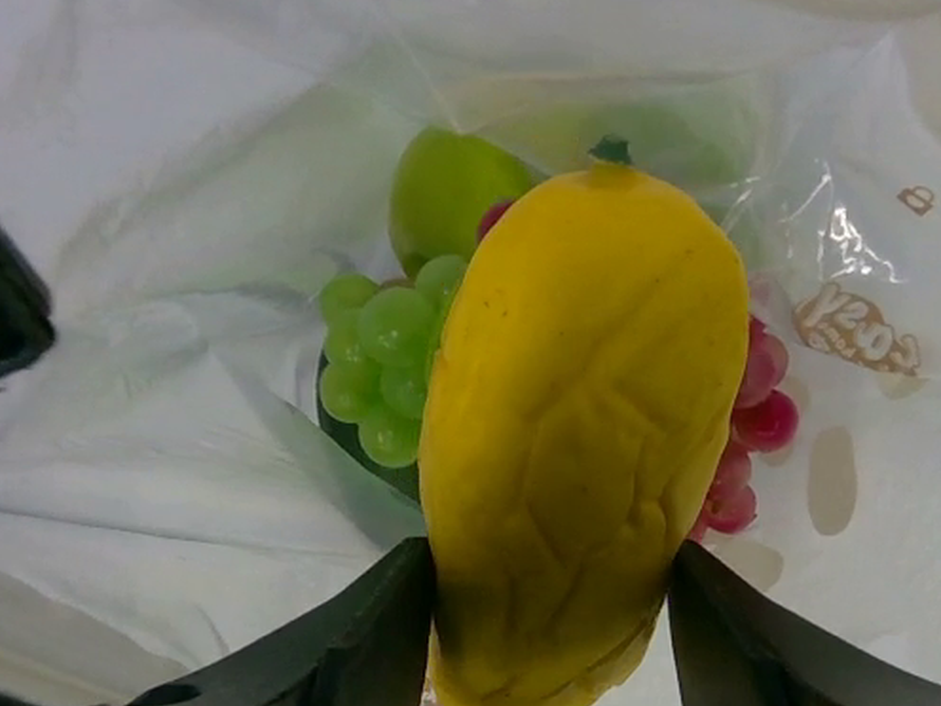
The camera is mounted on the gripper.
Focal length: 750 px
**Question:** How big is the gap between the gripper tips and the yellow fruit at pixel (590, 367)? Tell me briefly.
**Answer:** Something like 2.1 inches.

